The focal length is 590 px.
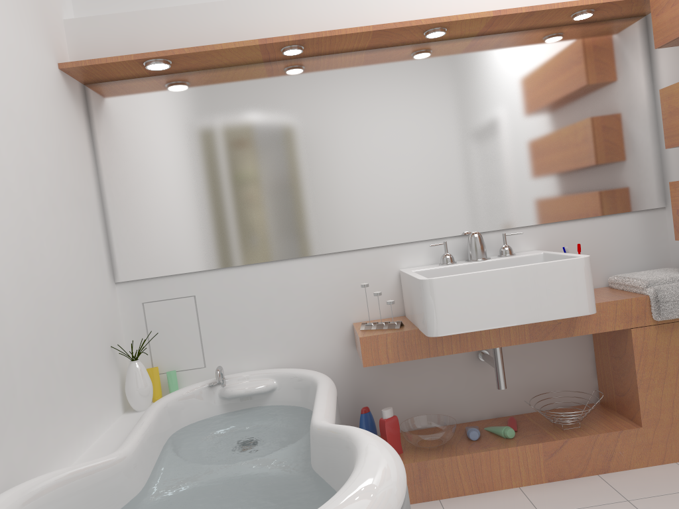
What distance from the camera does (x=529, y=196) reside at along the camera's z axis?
271 cm

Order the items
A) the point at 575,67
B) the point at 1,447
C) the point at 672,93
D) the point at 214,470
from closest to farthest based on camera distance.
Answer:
the point at 1,447, the point at 214,470, the point at 672,93, the point at 575,67

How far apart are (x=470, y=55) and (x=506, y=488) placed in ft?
6.19

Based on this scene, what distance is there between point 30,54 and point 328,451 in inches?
67.4

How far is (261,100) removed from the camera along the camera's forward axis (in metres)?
2.63

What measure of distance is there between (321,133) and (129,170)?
2.85ft

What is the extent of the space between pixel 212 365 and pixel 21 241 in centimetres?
109

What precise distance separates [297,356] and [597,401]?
1433 mm

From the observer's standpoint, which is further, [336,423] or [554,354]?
[554,354]

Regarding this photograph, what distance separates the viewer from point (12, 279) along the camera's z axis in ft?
5.75

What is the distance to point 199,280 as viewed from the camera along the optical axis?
2664 mm

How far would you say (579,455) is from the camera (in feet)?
7.93

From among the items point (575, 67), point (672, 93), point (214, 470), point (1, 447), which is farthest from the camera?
point (575, 67)

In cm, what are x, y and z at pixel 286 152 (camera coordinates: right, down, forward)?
(-24, -46, 265)

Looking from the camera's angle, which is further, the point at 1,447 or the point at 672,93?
the point at 672,93

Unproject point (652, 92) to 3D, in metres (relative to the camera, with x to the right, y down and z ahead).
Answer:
(1.45, -0.75, 2.72)

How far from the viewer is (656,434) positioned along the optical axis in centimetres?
243

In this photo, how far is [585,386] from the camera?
2.78 m

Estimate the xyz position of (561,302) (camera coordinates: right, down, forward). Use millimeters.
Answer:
(826, 179, 2191)

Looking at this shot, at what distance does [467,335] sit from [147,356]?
4.67 feet

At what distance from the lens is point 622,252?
2757 mm

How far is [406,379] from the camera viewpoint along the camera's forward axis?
2.73 meters
